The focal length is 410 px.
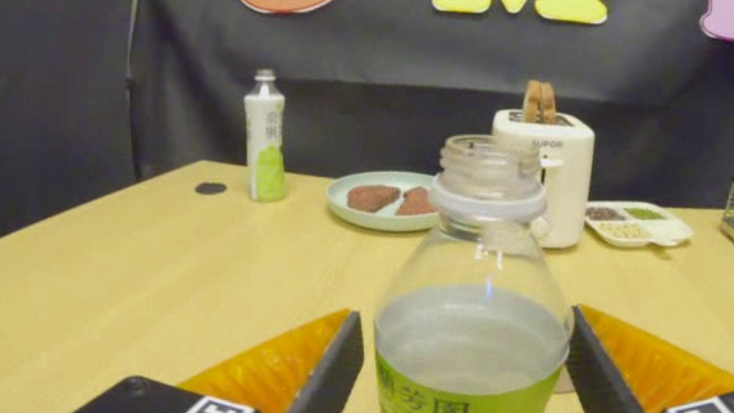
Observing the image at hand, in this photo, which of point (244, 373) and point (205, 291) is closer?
point (244, 373)

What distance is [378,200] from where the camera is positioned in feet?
1.953

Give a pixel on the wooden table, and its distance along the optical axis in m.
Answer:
[149,287], 0.343 m

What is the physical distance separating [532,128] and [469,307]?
368 mm

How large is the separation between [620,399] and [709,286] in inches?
15.00

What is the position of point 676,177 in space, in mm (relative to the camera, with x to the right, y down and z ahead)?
(615, -49, 659)

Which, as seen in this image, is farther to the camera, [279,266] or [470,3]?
[470,3]

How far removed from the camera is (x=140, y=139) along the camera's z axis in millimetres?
899

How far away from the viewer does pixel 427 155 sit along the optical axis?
2.529ft

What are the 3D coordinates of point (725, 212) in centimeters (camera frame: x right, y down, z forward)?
(53.0, 3.2, 45.0)

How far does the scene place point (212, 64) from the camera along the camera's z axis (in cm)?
80.8

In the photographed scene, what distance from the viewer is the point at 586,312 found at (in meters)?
0.137

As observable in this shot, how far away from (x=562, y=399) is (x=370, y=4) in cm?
78.1

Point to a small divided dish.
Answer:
(638,222)

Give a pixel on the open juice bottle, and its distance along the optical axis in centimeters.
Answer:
[472, 337], 10.3 centimeters

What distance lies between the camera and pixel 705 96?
58.7cm

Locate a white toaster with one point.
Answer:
[548,164]

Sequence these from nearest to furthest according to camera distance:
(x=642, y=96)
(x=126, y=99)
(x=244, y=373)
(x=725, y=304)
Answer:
1. (x=244, y=373)
2. (x=725, y=304)
3. (x=642, y=96)
4. (x=126, y=99)

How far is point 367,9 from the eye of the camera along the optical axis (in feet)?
2.352

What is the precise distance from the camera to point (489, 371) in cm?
10.0

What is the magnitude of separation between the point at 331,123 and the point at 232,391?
73.7 cm
